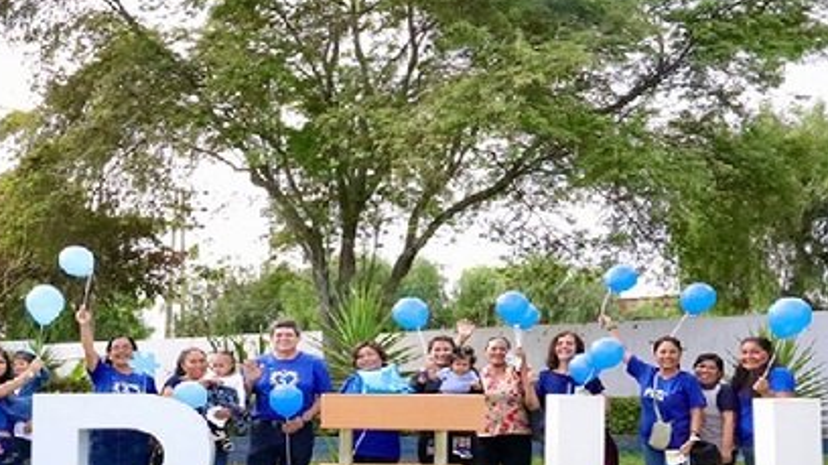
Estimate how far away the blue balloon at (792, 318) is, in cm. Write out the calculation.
Opposite edges: (767, 318), (812, 318)
Actual span ≈ 28.3 cm
Span in the image = 812 − 767 = 45 px
Focal length ≈ 1180 px
Distance = focal length × actual span ÷ span in the image = 1180 × 28.3 ÷ 45 = 742.1 cm
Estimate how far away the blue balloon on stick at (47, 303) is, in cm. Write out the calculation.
Opposite edges: (30, 317), (58, 289)
Actual span ≈ 23.4 cm
Span in the image = √((58 − 30)² + (317 − 289)²) = 40 px
Distance = focal length × actual span ÷ span in the image = 1180 × 23.4 ÷ 40 = 690.3 cm
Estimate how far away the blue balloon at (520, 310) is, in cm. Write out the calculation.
Opposite edges: (495, 311), (539, 311)
Actual span ≈ 28.4 cm
Span in the image = 539 − 495 = 44 px
Distance = focal length × actual span ÷ span in the image = 1180 × 28.4 ÷ 44 = 761.6 cm
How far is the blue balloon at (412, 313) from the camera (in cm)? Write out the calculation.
Opposite edges: (391, 313), (429, 313)
Actual span ≈ 26.1 cm
Span in the image = 429 − 391 = 38 px
Distance = focal length × actual span ÷ span in the image = 1180 × 26.1 ÷ 38 = 810.5 cm
